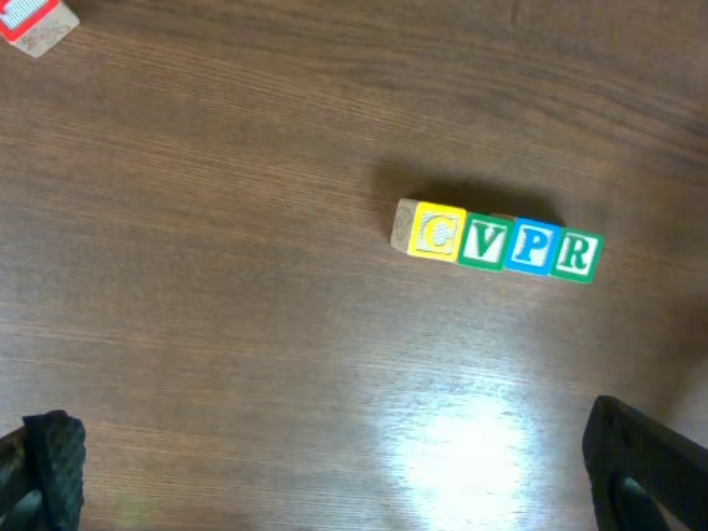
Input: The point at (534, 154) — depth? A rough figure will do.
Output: Close to 31 cm.
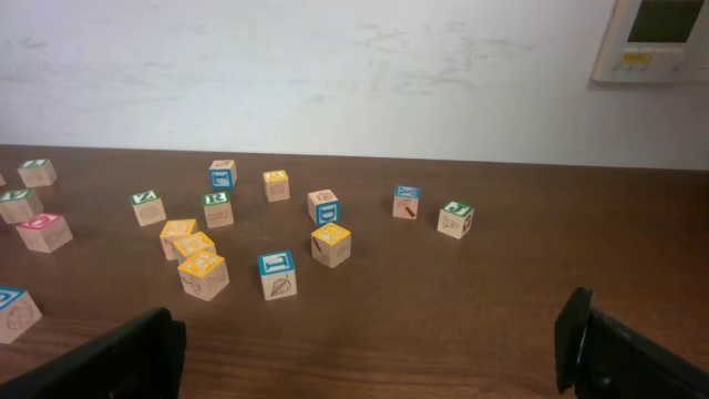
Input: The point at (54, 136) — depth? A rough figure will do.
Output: Close to 65 cm.
